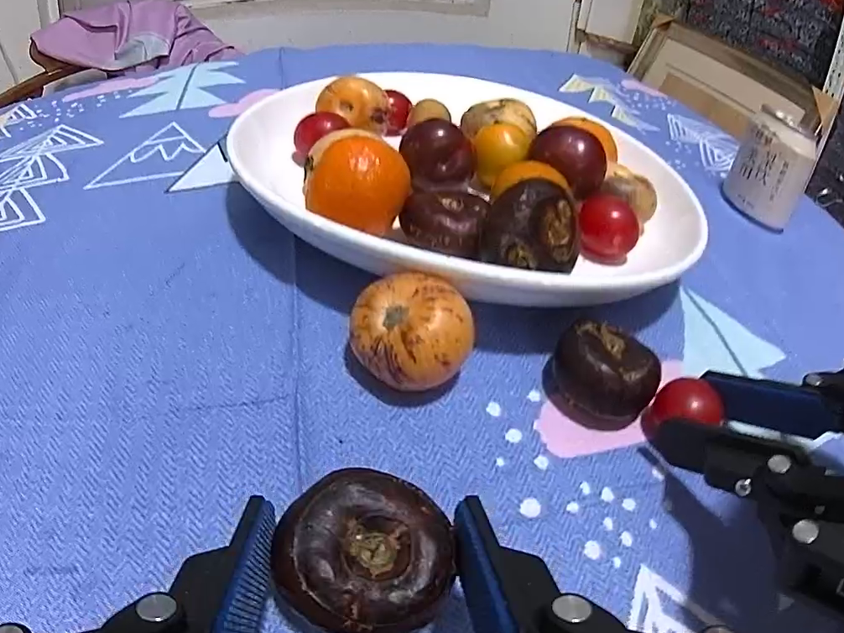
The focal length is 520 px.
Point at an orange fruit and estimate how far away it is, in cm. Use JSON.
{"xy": [358, 185], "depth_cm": 18.3}
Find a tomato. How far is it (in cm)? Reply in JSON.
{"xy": [610, 230], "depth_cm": 20.8}
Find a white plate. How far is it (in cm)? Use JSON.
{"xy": [269, 131], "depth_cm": 26.3}
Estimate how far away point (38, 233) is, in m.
0.239
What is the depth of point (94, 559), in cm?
12.9
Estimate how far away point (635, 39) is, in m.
1.161
